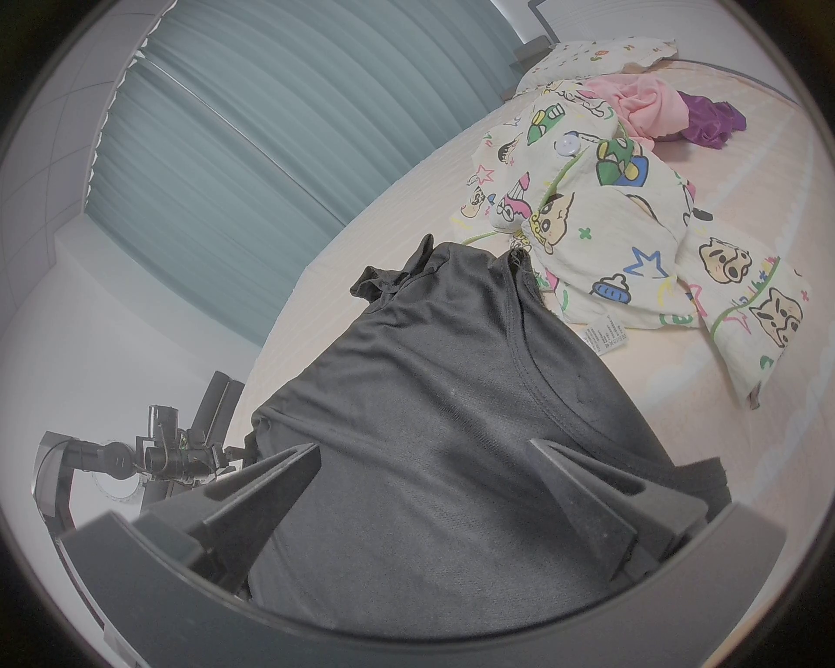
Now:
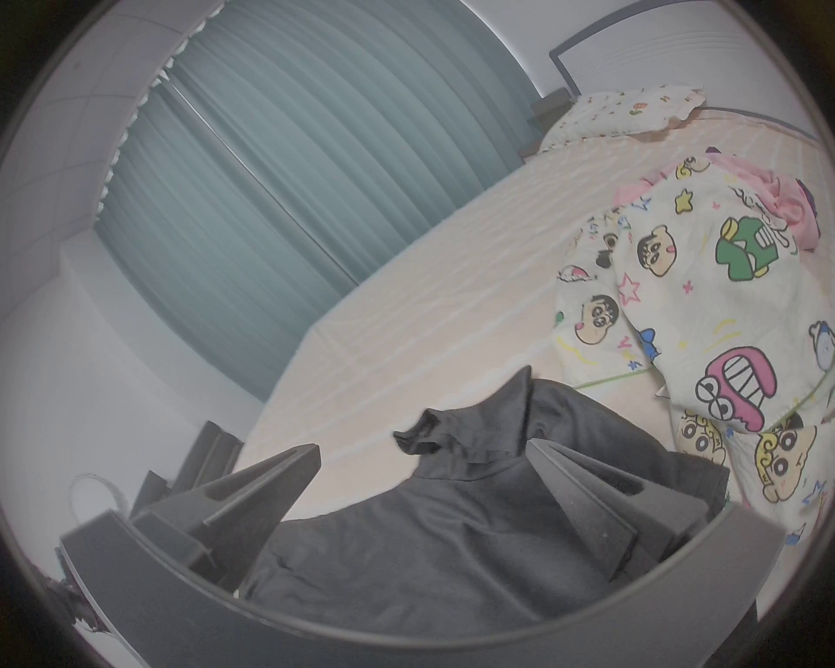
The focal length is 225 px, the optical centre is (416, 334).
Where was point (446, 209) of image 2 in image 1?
[426, 151]
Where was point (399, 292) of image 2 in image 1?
[375, 222]
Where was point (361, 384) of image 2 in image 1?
[340, 285]
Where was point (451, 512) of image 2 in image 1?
[376, 319]
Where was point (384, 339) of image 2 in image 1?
[359, 254]
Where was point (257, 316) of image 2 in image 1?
[254, 266]
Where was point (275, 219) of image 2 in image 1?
[264, 172]
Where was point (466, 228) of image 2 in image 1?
[435, 165]
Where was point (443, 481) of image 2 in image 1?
[375, 306]
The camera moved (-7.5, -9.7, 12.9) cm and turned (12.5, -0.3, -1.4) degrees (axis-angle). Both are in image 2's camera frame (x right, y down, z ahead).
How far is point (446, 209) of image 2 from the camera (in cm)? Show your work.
Same point in image 1: (426, 151)
Lens distortion: too large to triangulate
Estimated depth ≈ 124.7 cm
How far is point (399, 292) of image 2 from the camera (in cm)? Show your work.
Same point in image 1: (375, 222)
Lens distortion: too large to triangulate
Estimated depth ≈ 62.4 cm
